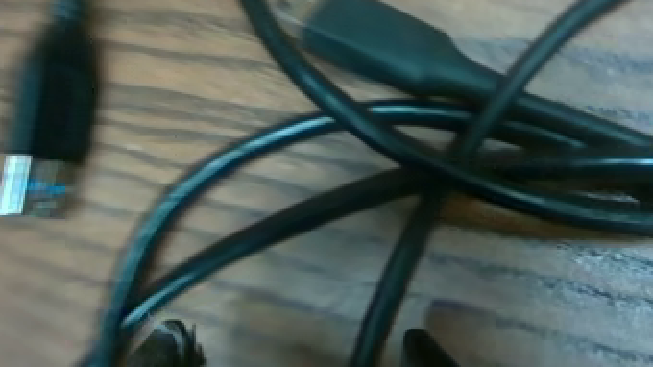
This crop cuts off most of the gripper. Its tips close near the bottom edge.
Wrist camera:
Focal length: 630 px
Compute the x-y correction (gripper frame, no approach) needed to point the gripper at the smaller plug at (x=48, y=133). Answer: left by 5.6cm and up by 1.5cm
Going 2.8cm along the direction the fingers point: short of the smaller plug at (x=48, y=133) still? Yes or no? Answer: yes
